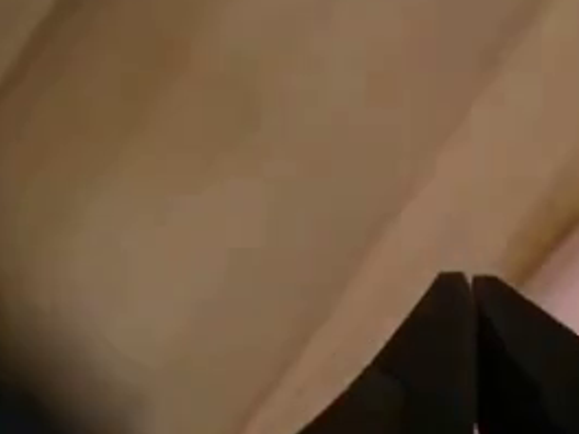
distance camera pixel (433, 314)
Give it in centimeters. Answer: 8.8 cm
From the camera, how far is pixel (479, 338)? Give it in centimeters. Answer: 8.2 cm
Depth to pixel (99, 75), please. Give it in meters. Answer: 0.252 m
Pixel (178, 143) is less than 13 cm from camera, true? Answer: nope
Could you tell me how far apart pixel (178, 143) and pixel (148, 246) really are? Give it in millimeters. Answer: 39 mm
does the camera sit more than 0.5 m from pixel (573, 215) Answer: nope
